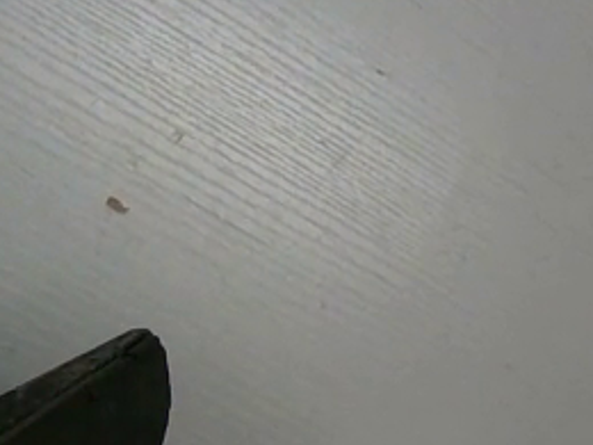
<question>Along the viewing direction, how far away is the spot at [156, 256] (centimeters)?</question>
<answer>It's 30.0 centimeters away.</answer>
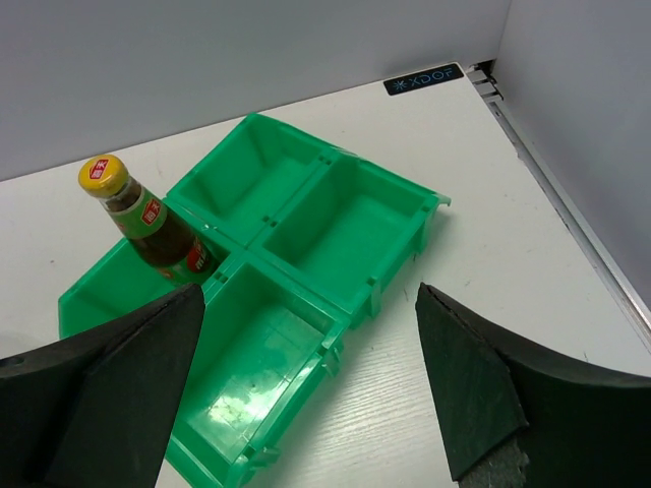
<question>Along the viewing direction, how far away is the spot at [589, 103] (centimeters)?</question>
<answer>It's 42.6 centimeters away.</answer>
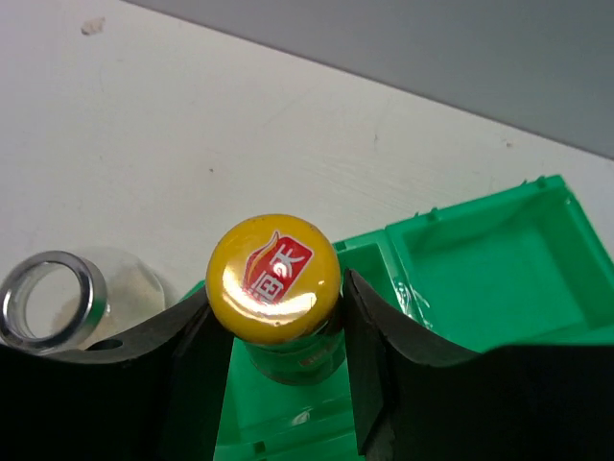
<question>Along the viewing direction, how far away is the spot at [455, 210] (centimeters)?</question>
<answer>It's 28.1 centimeters away.</answer>
